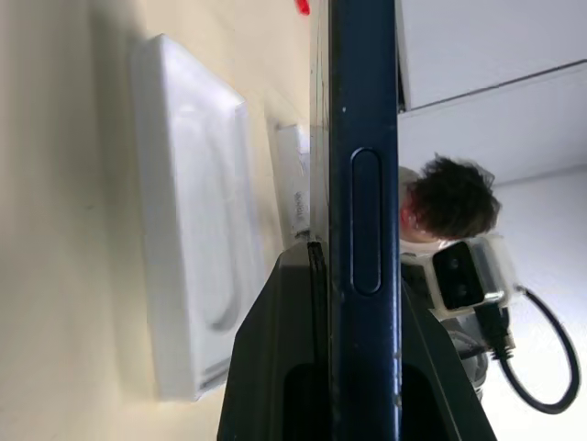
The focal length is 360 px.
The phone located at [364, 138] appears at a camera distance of 5.9 cm.
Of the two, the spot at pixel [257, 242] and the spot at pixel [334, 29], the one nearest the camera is the spot at pixel [334, 29].
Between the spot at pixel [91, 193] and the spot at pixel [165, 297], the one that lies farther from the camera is the spot at pixel [165, 297].
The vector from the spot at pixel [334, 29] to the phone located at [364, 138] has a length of 2.0 cm.
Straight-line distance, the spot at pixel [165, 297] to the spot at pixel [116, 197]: 5.3 cm.
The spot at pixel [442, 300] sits 24.9 cm from the camera.
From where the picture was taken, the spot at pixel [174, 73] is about 21.2 cm away.
